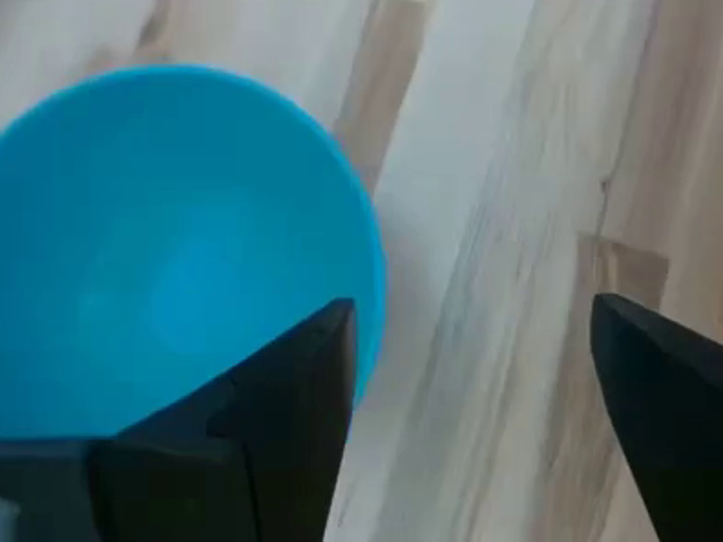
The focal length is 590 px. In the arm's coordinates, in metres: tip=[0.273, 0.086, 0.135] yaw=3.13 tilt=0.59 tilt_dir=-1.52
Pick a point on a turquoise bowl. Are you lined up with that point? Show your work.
Turquoise bowl: at (146, 258)
Where the gripper would land: (455, 346)
Gap right in the picture ≈ -0.128 m
Gap up in the picture ≈ 0.036 m
Picture right, in the arm's axes = (cos(yaw), sin(yaw)) = (cos(3.13), sin(3.13)) = (-1.000, 0.012)
Picture up, in the arm's axes = (-sin(yaw), cos(yaw)) = (-0.012, -1.000)
Move = gap right × picture right + gap up × picture up = -0.128 × (-1.000, 0.012) + 0.036 × (-0.012, -1.000) = (0.128, -0.038) m
Target = tip + move = (0.273, 0.086) + (0.128, -0.038) = (0.401, 0.048) m
Length of the move = √(0.128² + (-0.038)²) = 0.134 m
Lined up (within 0.02 m)? 0.134 ≥ 0.02, so no
